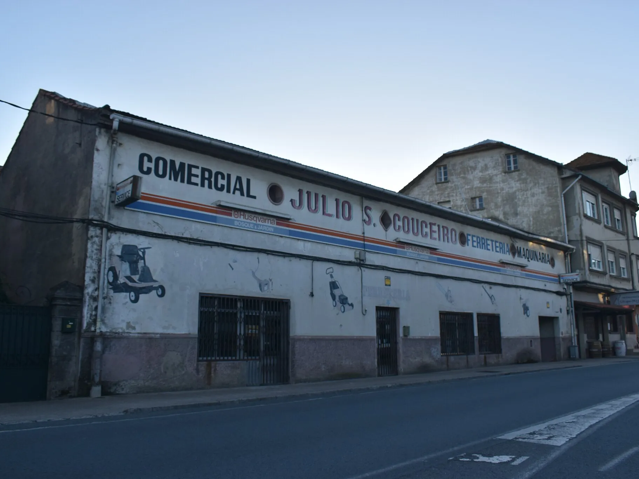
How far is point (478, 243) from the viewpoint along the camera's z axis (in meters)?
24.8

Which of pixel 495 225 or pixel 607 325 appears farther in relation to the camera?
pixel 607 325

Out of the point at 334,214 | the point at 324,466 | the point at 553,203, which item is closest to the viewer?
the point at 324,466

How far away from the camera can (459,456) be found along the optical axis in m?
6.07

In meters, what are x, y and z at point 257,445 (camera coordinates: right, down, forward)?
(-0.73, 2.42, 6.65)

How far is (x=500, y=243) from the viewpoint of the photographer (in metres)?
26.3

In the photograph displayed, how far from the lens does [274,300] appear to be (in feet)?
51.4

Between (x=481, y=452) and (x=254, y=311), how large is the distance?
31.4 ft

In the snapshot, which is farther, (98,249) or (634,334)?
(634,334)

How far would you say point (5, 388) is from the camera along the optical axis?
11.0 meters

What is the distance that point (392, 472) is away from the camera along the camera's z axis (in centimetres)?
539

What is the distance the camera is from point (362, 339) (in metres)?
18.0

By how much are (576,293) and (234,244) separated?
25066 mm

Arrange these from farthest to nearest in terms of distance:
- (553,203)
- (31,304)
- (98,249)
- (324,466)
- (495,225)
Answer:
(553,203)
(495,225)
(31,304)
(98,249)
(324,466)

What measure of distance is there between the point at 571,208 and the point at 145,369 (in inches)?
1073

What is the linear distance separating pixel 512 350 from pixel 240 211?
53.6 feet

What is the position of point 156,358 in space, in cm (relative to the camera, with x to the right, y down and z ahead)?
(-367, 268, 1279)

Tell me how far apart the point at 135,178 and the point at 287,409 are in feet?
18.7

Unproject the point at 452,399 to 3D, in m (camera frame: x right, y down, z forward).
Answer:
(2.68, 3.22, 11.35)

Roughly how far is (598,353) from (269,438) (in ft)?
102

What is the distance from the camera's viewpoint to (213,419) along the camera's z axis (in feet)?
29.2

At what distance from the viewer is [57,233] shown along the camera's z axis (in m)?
13.6

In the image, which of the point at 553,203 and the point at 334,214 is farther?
the point at 553,203
